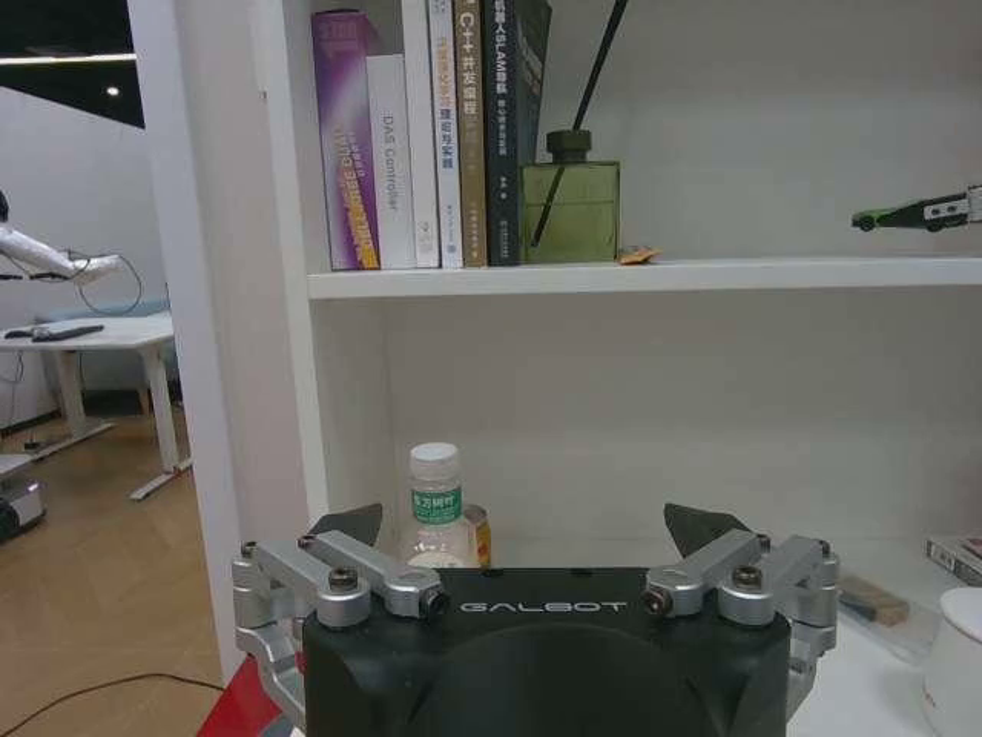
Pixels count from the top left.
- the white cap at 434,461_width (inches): 1.5
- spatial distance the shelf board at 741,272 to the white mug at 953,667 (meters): 0.322
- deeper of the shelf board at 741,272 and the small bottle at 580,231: small bottle
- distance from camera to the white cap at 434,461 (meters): 0.478
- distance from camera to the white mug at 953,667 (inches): 17.0
